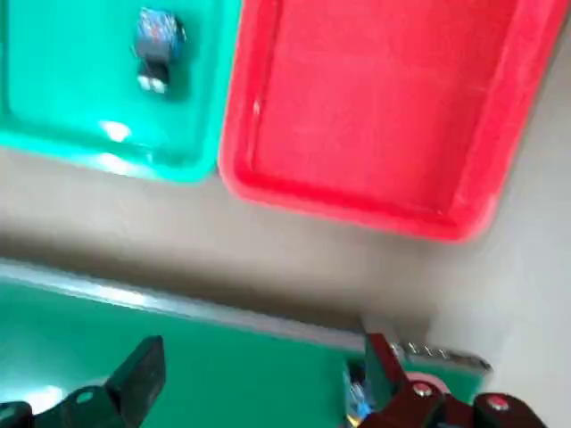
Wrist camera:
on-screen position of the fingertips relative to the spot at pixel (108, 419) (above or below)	Above.
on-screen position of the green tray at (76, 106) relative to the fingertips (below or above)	Above.
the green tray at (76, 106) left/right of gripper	Left.
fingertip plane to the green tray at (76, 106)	21.5 centimetres.
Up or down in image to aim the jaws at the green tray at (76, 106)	Up.
